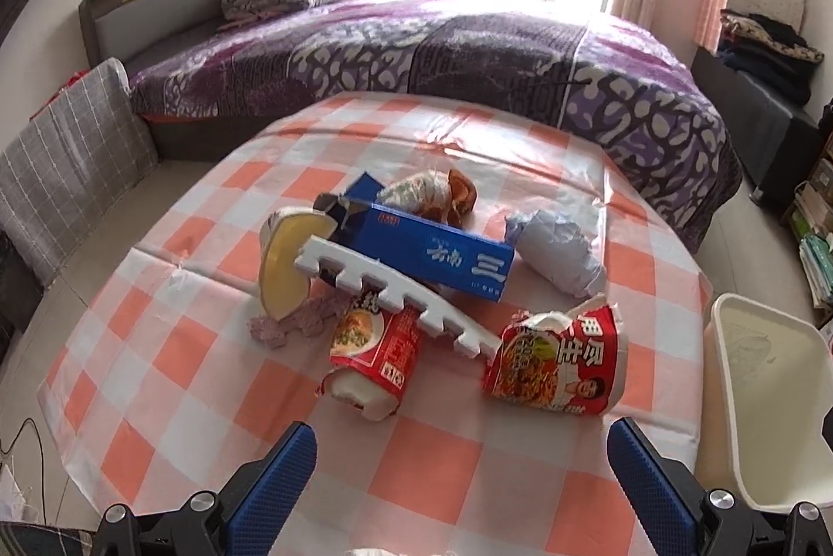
**Of the grey paper ball and the white foam comb strip, which one is farther from the camera?**
the grey paper ball

**How long is the grey paper ball, measured along its longest visible side?**
84 mm

**how far away is the checked table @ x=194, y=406 from the camera in this shot**
198 mm

